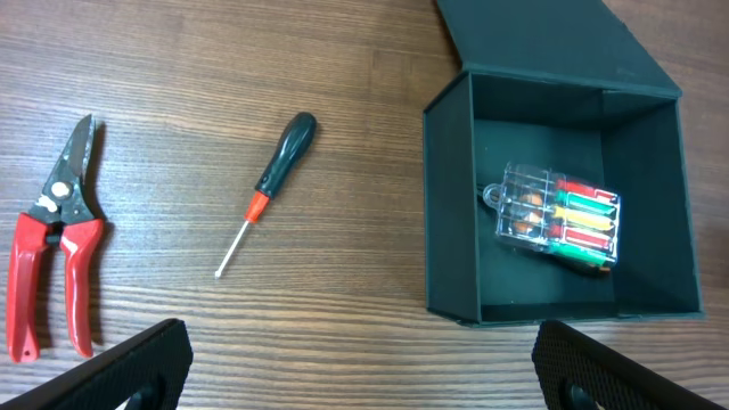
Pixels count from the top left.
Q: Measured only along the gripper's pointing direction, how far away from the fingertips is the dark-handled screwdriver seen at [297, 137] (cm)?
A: 21.5 cm
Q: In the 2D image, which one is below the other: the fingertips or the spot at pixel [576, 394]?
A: the spot at pixel [576, 394]
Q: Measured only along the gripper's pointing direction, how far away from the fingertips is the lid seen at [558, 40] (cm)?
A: 27.0 cm
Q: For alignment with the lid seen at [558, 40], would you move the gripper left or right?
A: right
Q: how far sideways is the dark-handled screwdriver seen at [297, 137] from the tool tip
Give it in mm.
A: 52 mm to the left
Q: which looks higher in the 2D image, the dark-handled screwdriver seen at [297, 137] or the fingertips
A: the dark-handled screwdriver seen at [297, 137]
